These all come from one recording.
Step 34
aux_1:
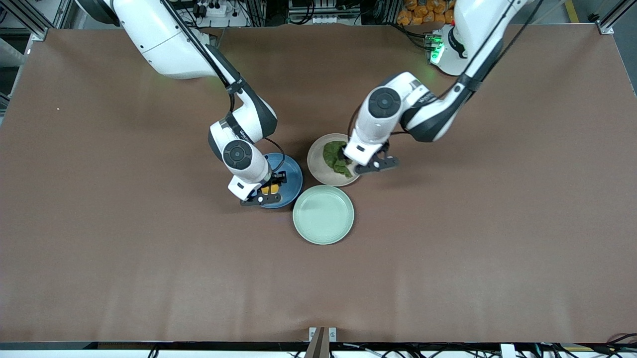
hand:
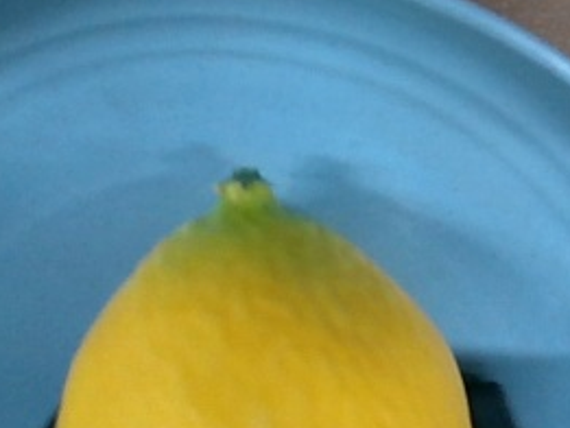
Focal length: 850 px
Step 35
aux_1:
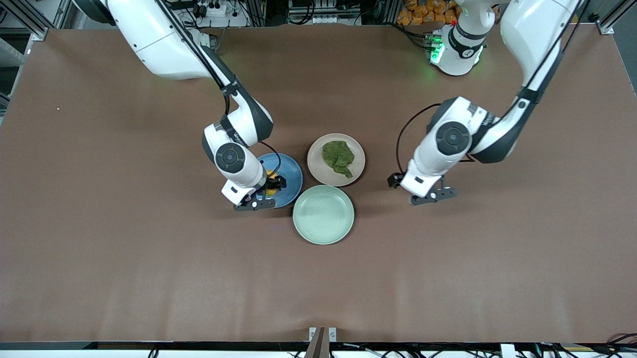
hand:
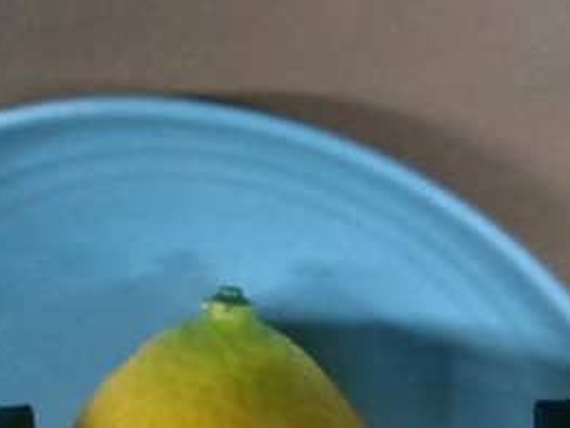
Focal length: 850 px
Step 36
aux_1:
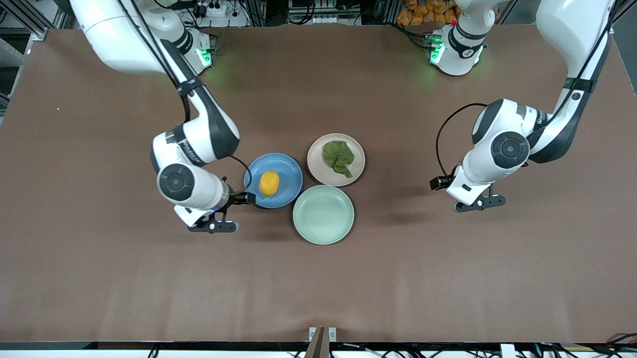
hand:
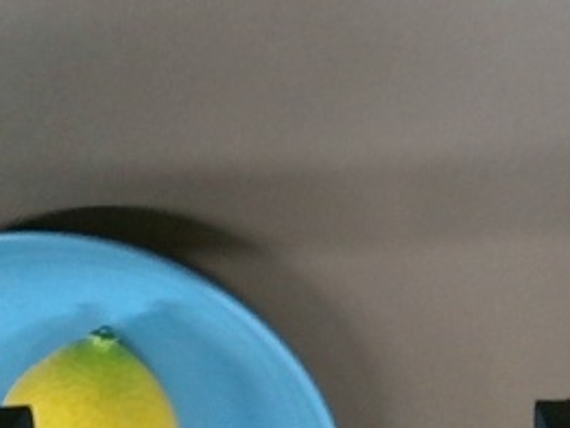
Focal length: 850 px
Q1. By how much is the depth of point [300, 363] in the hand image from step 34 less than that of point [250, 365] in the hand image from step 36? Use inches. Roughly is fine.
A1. 7

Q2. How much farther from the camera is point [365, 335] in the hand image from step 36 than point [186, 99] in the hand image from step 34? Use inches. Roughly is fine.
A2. 7

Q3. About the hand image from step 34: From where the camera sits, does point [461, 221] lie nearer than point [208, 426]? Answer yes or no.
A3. No

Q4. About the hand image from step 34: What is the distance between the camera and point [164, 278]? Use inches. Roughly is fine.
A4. 5

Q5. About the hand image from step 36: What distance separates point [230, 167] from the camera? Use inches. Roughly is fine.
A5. 11

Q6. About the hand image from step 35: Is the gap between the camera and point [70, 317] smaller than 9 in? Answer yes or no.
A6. Yes

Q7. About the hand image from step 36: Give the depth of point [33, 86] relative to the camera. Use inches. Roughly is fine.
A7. 11

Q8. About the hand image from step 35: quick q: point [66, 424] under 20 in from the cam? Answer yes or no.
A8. Yes

